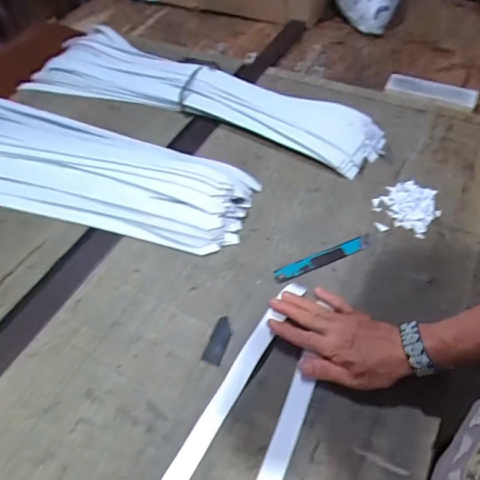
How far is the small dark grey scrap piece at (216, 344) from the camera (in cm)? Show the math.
Opposite edges: (227, 317), (207, 362)
Actual span ≈ 6.7 cm
Span in pixels = √((227 − 207)² + (362 − 317)²) = 49 px
Focal length ≈ 410 px
Distance = focal length × actual span ÷ span in pixels = 410 × 6.7 ÷ 49 = 56.1 cm
